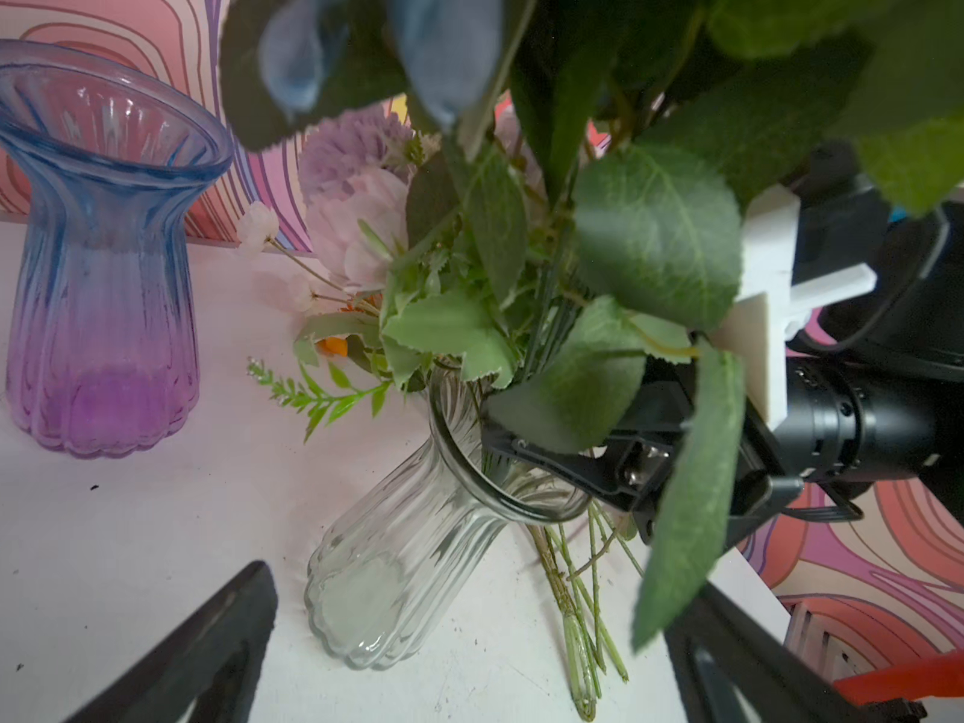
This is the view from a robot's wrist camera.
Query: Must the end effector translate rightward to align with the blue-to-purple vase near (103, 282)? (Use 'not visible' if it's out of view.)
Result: nope
